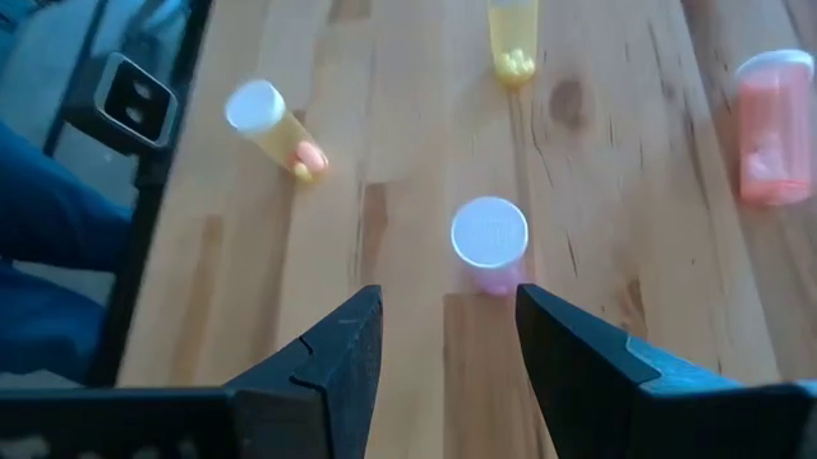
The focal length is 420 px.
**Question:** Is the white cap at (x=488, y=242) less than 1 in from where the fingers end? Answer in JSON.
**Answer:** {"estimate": false}

